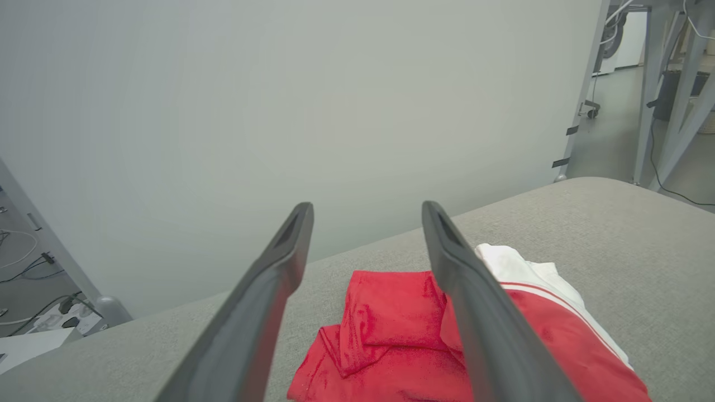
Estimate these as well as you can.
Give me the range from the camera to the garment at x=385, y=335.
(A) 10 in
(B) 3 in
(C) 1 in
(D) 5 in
(A)
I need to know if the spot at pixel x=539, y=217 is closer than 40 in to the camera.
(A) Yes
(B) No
(A)
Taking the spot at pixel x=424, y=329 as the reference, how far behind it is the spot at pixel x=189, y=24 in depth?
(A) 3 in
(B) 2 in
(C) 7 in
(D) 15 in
(A)
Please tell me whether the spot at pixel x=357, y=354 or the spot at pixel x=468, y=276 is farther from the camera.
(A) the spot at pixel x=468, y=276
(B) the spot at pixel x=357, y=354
(B)
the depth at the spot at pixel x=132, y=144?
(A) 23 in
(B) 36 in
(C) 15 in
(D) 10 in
(C)
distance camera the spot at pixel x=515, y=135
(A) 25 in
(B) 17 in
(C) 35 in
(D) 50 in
(A)
